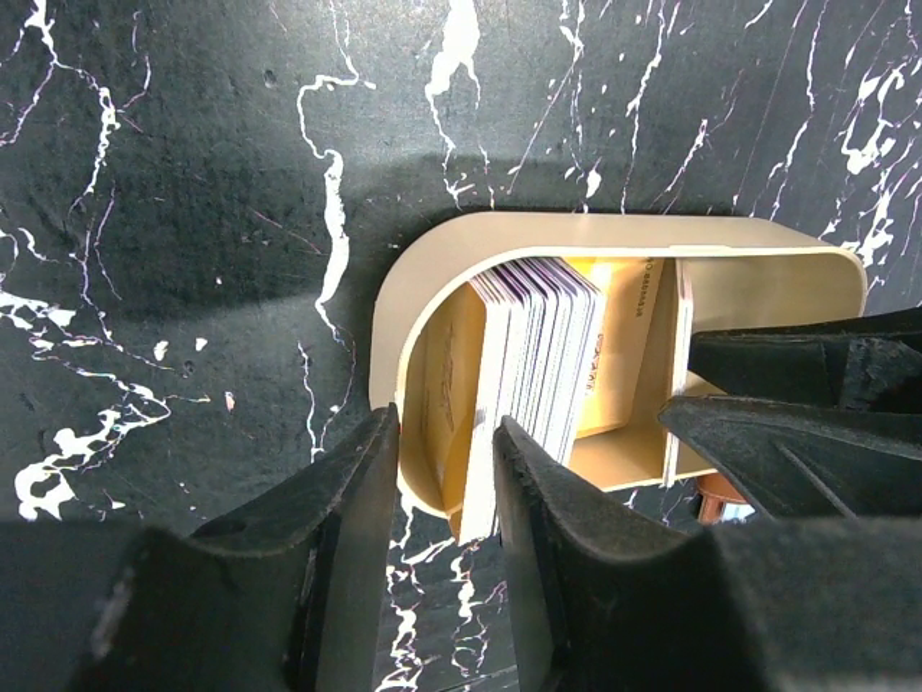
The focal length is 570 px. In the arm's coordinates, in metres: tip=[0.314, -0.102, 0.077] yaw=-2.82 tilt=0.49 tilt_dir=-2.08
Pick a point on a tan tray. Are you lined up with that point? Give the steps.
Tan tray: at (759, 273)
Spot straight below the gripper: (383, 319)
Error right in the image: about 0.157 m
Error up in the image: about 0.000 m
Image right, in the arm's axes = (cos(yaw), sin(yaw)) = (cos(-2.82), sin(-2.82)) = (-0.949, -0.316)
Image up, in the arm's axes = (-sin(yaw), cos(yaw)) = (0.316, -0.949)
Move = error right * image right + error up * image up = 0.157 * (-0.949, -0.316) + 0.000 * (0.316, -0.949) = (-0.149, -0.050) m
Target = tip + move = (0.314, -0.102) + (-0.149, -0.050) = (0.165, -0.152) m
Distance to move = sqrt((-0.149)^2 + (-0.050)^2) = 0.157 m
Lined up (within 0.02 m)? 0.157 >= 0.02, so no
